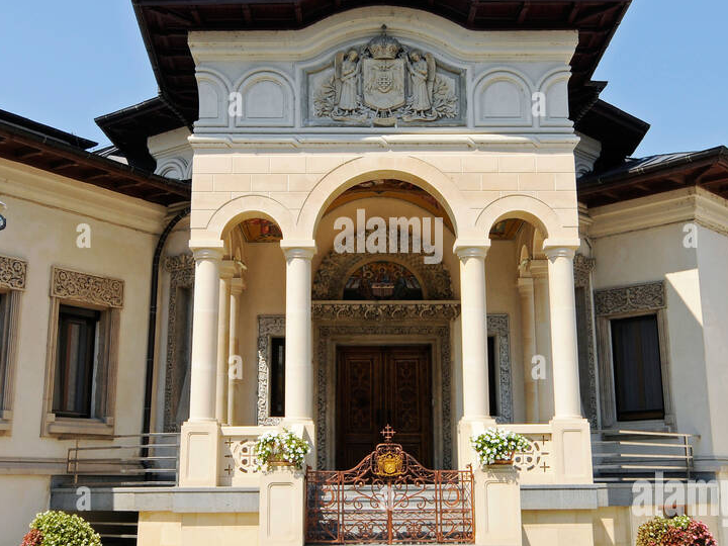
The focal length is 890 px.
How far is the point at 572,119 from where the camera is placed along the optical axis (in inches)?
554

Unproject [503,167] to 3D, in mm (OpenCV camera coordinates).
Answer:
(1914, -1453, 12167)

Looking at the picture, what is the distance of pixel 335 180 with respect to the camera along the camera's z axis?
39.6 ft

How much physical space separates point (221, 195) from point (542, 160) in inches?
174

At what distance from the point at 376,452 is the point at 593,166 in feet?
27.2

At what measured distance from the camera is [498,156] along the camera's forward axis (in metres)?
12.2

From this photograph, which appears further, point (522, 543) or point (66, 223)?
point (66, 223)

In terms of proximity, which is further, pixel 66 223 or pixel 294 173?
pixel 66 223

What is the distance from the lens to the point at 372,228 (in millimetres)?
15498

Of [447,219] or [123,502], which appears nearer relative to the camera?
[123,502]

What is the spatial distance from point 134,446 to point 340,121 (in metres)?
6.02

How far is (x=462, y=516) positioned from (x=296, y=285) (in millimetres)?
3652

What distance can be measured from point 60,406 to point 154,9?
635 cm

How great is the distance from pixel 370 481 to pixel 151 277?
5.49 metres

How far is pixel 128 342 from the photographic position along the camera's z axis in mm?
14944

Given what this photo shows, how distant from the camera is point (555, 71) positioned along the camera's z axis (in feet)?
41.0

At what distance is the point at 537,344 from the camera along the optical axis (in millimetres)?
14879

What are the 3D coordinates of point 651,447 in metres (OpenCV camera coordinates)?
(4.72, 2.86, 14.38)

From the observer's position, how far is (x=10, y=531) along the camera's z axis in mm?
12864

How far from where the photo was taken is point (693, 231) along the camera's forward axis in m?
14.4

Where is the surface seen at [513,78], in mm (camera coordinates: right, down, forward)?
(2112, -2753, 12530)
